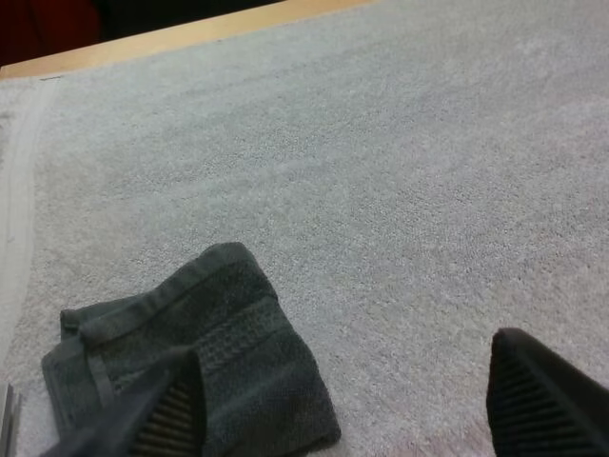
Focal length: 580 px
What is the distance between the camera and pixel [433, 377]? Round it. about 28 cm
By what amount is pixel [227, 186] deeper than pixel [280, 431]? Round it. about 12 cm
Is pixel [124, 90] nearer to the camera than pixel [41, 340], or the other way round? pixel [41, 340]
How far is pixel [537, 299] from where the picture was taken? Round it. about 30 cm
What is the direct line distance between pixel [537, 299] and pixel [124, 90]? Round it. about 34 cm
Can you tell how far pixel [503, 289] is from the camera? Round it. about 31 cm
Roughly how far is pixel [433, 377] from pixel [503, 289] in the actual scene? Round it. about 7 cm
